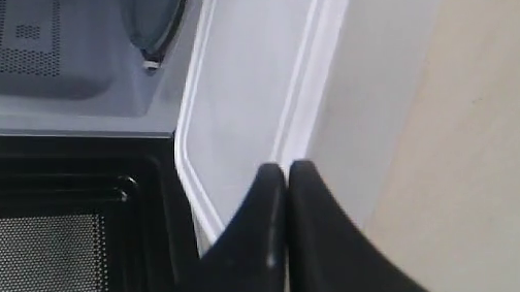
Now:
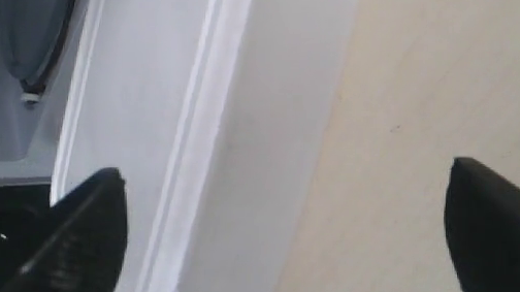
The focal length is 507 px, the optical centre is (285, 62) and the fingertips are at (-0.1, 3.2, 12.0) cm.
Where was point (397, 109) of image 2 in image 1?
[479, 83]
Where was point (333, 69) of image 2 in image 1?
[421, 47]
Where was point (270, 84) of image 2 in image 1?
[366, 59]
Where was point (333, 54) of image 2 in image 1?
[422, 33]
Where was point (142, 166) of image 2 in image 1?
[255, 127]
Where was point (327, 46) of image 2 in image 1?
[416, 27]
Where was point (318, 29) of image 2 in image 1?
[408, 12]
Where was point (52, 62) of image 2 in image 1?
[170, 34]
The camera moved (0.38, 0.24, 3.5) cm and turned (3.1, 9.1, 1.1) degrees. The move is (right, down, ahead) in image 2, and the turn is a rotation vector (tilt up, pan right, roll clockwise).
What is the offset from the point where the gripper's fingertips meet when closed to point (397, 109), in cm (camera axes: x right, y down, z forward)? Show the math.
Match in image 1: (479, 83)
Lens distortion: small
Without the rotation = (479, 83) rotated by (-3.1, -9.1, -1.1) degrees = (392, 106)
Shift in x = 392 − 397 = -5 px, too small to triangulate
Estimated depth ≈ 18.0 cm
Right of the camera = (x − centre x) × depth ÷ focal length = (397 − 285) × 18.0 ÷ 507 = 4.0 cm
Down from the camera = (y − centre y) × depth ÷ focal length = (109 − 62) × 18.0 ÷ 507 = 1.7 cm
Offset = (right, down, depth) − fingertips = (4.0, 1.7, 18.0) − (-0.1, 3.2, 12.0) = (4.1, -1.5, 6.0) cm
Between the fingers? no
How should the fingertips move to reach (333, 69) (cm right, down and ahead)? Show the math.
Match in image 1: (421, 47)
Lens distortion: small
Without the rotation = (421, 47) rotated by (-3.1, -9.1, -1.1) degrees = (337, 73)
Shift in x = 337 − 333 = 4 px, too small to triangulate
Estimated depth ≈ 20.2 cm
Right of the camera = (x − centre x) × depth ÷ focal length = (333 − 285) × 20.2 ÷ 507 = 1.9 cm
Down from the camera = (y − centre y) × depth ÷ focal length = (69 − 62) × 20.2 ÷ 507 = 0.3 cm
Offset = (right, down, depth) − fingertips = (1.9, 0.3, 20.2) − (-0.1, 3.2, 12.0) = (2.0, -2.9, 8.2) cm
Between the fingers? no
